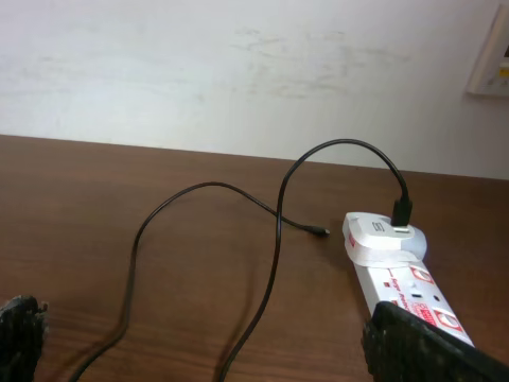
> Is the white adapter at (386, 248) on the gripper's right or left side? Return JSON.
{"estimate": "right"}
